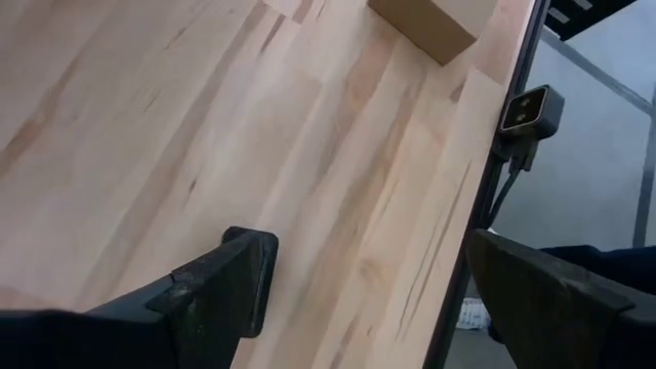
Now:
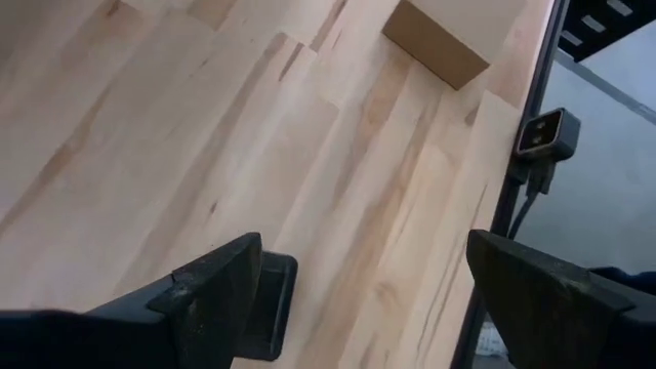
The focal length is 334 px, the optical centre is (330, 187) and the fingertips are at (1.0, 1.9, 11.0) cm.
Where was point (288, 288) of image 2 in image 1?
[269, 265]
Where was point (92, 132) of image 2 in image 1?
[61, 105]
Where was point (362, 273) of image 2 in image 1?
[345, 250]
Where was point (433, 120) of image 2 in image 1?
[418, 96]
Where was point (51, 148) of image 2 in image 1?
[17, 121]
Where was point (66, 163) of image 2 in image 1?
[34, 138]
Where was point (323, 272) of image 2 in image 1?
[306, 249]
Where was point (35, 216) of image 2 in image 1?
[2, 194]
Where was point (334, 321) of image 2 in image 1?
[317, 299]
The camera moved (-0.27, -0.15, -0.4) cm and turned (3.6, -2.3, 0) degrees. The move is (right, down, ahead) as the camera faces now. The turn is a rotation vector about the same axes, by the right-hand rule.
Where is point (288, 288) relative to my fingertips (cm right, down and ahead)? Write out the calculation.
Match in image 1: (269, 265)
Lens distortion: small
With the camera's turn undone = (269, 265) rotated by (-3.6, 2.3, 0) degrees = (282, 287)
Disparity in x = 282 - 288 = -6 px, too small to triangulate
Depth: about 19.0 cm
Right of the camera = (x - centre x) * depth / focal length = (288 - 330) * 19.0 / 334 = -2.4 cm
Down from the camera = (y - centre y) * depth / focal length = (288 - 187) * 19.0 / 334 = 5.7 cm
Offset = (right, down, depth) - fingertips = (-2.4, 5.7, 19.0) - (1.0, 1.9, 11.0) = (-3.4, 3.8, 8.0) cm
Between the fingers? no
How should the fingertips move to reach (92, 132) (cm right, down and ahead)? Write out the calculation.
Match in image 1: (61, 105)
Lens distortion: small
With the camera's turn undone = (61, 105) rotated by (-3.6, 2.3, 0) degrees = (86, 129)
Disparity in x = 86 - 92 = -6 px, too small to triangulate
Depth: about 25.0 cm
Right of the camera: about -18.1 cm
Down from the camera: about -4.1 cm
Offset = (right, down, depth) - fingertips = (-18.1, -4.1, 25.0) - (1.0, 1.9, 11.0) = (-19.1, -6.0, 14.0) cm
Between the fingers? no
